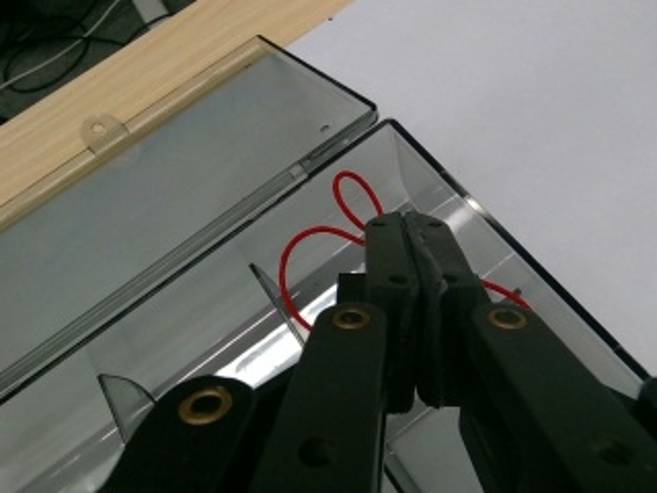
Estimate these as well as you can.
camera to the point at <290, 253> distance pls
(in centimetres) 16.6 cm
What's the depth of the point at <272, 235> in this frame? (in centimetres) 14.6 cm
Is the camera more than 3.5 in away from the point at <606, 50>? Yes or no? yes
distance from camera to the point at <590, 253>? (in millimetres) 146 mm
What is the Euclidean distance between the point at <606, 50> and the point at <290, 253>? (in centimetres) 15.5 cm
